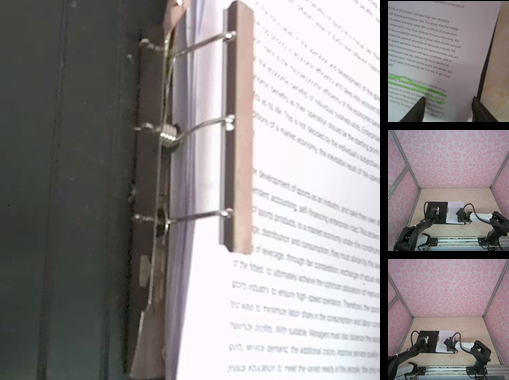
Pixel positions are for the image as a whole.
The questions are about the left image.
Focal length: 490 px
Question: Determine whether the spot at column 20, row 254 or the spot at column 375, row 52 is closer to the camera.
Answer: The spot at column 20, row 254.

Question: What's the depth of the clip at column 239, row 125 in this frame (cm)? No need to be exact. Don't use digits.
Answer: Fifteen centimetres.

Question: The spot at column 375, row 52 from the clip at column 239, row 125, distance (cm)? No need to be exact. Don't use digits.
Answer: Fifteen centimetres.

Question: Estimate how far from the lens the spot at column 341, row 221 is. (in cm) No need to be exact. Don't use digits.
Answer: Twenty-three centimetres.

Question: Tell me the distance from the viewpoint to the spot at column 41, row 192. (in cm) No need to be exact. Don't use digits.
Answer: Twelve centimetres.

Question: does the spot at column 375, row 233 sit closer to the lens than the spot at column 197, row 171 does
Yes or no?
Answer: No.

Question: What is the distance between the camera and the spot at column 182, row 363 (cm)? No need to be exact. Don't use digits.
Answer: Fourteen centimetres.

